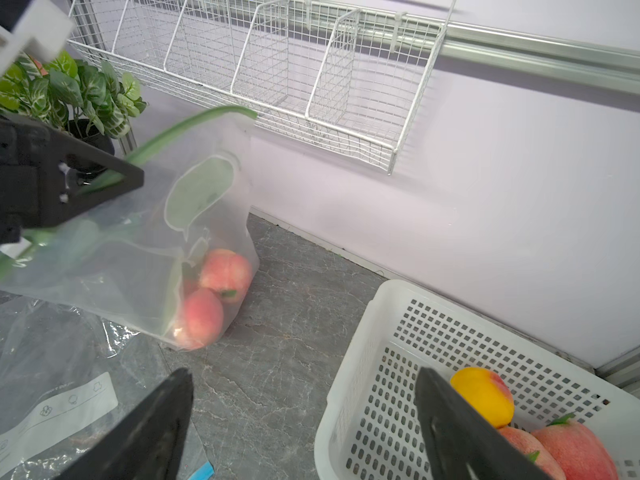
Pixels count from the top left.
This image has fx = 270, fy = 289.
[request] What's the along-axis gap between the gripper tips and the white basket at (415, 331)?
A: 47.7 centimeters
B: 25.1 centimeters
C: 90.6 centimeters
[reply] B
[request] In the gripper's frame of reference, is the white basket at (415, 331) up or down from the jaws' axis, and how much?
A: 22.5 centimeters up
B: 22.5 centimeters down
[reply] B
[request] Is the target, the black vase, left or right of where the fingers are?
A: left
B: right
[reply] A
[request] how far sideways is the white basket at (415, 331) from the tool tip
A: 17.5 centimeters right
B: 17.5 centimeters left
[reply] A
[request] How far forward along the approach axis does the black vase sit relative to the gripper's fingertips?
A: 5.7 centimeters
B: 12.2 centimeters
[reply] B
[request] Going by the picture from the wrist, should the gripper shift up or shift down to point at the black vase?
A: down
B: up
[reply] B
